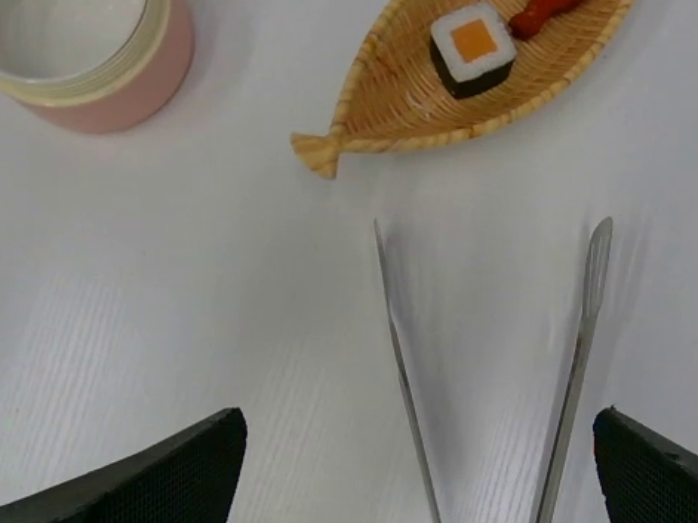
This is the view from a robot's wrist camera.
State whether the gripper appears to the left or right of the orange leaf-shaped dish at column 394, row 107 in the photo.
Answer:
right
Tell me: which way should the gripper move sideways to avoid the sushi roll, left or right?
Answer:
left
